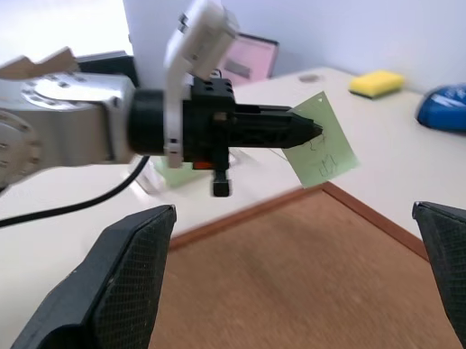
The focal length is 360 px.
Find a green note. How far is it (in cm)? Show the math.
Location: (327, 156)
Opposite edges: (286, 155), (341, 128)
Apparent size = sqrt((341 - 286)^2 + (155 - 128)^2) = 61 px
Actual size ≈ 5.1 cm
Depth = focal length * actual size / apparent size = 360 * 5.1 / 61 = 30.1 cm
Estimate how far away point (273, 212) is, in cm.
38.6
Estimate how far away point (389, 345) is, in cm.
24.3
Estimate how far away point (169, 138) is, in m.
0.236
